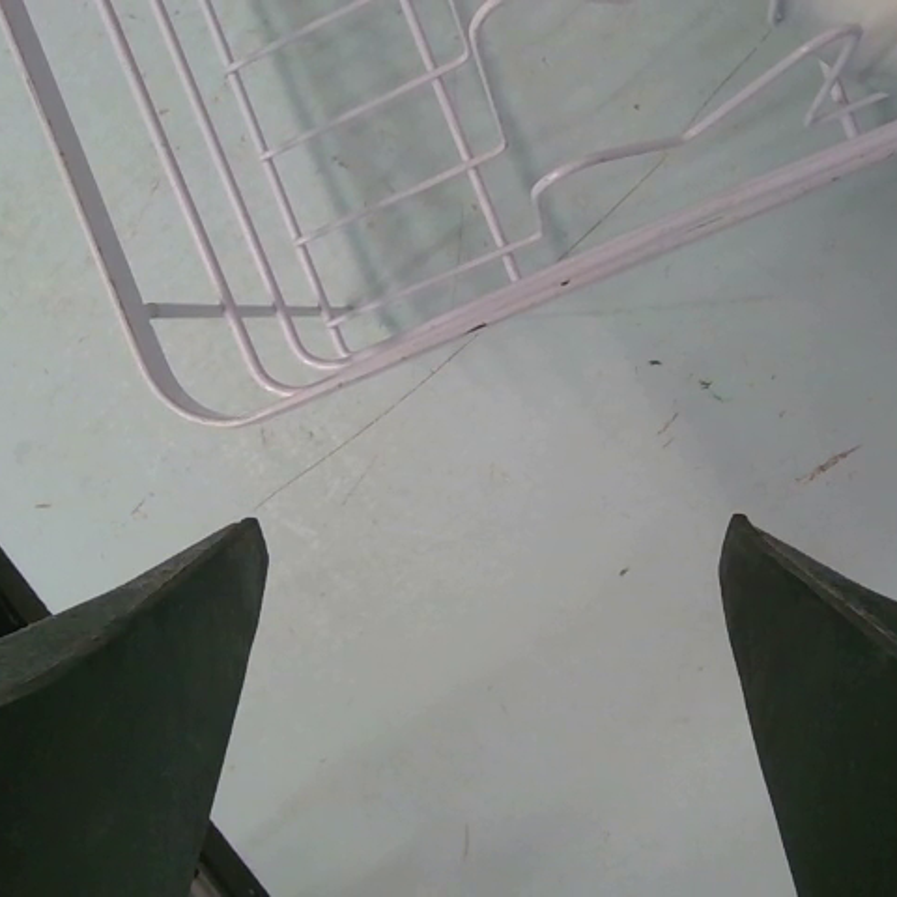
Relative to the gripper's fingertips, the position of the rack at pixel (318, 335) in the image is higher.
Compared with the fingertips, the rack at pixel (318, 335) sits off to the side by 0.063 metres to the left.
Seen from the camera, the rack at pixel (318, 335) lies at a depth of 0.289 metres.
